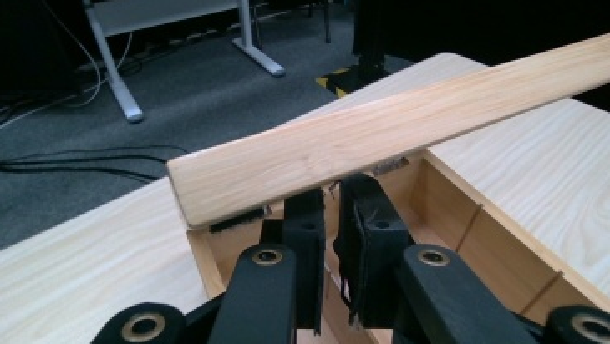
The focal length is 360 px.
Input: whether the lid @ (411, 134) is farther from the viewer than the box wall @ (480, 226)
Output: no
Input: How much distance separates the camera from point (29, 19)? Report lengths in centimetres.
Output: 138.0 centimetres
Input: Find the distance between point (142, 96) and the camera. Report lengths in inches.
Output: 70.2 inches
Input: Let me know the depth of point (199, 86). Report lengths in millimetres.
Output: 1868 millimetres
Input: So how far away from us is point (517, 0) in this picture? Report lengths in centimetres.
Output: 108.2 centimetres
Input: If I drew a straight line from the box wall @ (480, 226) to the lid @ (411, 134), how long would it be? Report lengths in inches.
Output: 9.5 inches
